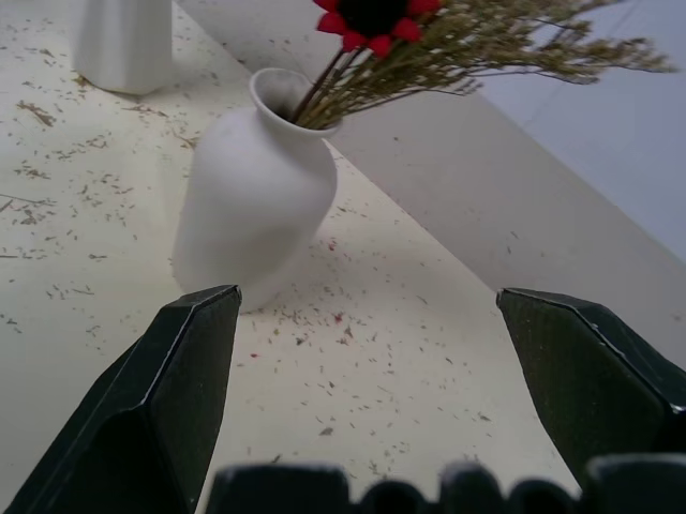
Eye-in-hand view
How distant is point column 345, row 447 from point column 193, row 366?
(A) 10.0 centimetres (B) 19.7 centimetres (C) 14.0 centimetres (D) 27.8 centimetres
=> B
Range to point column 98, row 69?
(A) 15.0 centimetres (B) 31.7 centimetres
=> B
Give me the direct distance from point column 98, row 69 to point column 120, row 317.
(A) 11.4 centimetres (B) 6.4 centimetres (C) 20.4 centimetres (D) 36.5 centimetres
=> C
